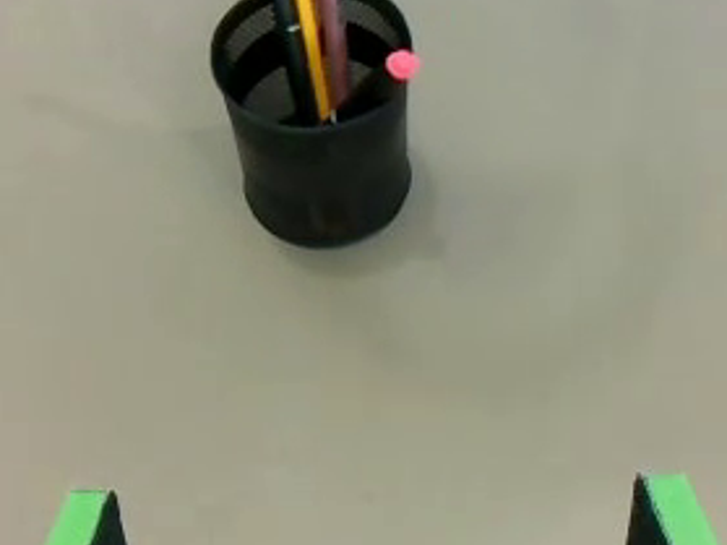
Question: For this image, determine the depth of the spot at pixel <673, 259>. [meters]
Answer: The spot at pixel <673, 259> appears at a camera distance of 0.439 meters.

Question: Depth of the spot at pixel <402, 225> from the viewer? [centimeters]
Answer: The camera is separated from the spot at pixel <402, 225> by 45.2 centimeters.

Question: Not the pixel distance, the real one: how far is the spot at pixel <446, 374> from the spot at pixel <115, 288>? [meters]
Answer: The spot at pixel <446, 374> and the spot at pixel <115, 288> sit about 0.161 meters from each other.

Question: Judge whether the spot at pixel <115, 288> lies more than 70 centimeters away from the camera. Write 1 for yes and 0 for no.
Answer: 0

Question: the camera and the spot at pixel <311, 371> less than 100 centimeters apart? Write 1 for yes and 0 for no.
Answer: 1

